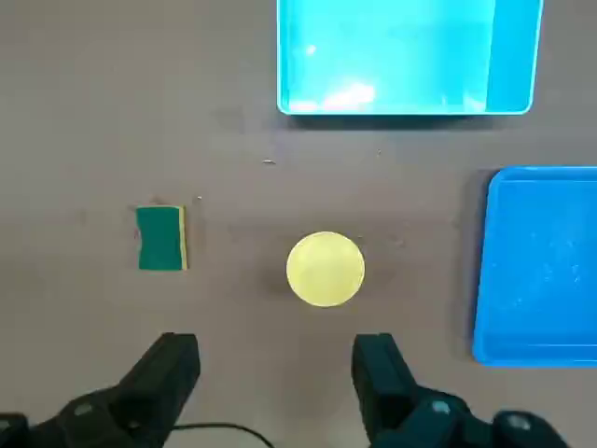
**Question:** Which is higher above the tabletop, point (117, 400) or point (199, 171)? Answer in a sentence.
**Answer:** Of point (117, 400) and point (199, 171), point (117, 400) is higher.

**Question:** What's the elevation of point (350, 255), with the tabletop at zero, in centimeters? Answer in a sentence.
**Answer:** Relative to the tabletop, the height of point (350, 255) is 4.0 cm.

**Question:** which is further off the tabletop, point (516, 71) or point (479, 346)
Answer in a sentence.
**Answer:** The one that's higher is point (516, 71).

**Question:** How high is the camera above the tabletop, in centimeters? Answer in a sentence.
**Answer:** The lens's height over the tabletop is 57.0 cm.

